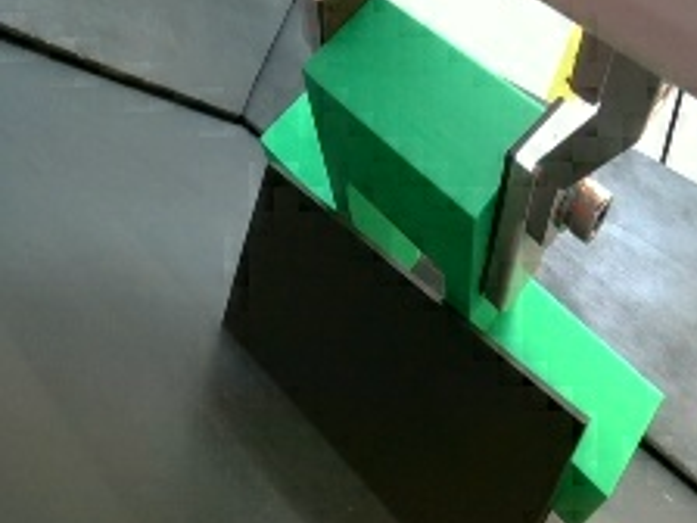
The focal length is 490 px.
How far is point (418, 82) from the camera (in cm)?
17.3
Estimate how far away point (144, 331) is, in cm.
15.4
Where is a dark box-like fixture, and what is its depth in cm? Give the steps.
Location: (390, 424)
Endpoints: (334, 446), (451, 313)
Span in the image = √((451 - 334)² + (446 - 313)²) = 177 px
Actual span ≈ 5.1 cm
Distance from the camera = focal length × actual span / span in the image = 490 × 5.1 / 177 = 14.1 cm
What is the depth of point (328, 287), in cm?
15.7
